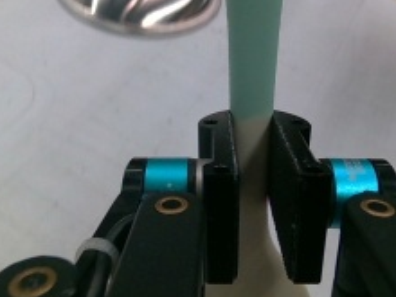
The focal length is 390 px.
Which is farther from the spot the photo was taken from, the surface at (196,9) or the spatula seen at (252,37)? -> the surface at (196,9)
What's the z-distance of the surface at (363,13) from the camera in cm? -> about 39 cm
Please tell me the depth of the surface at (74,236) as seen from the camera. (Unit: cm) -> about 21 cm
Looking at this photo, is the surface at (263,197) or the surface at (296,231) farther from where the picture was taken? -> the surface at (263,197)
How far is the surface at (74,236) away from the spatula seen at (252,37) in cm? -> about 16 cm
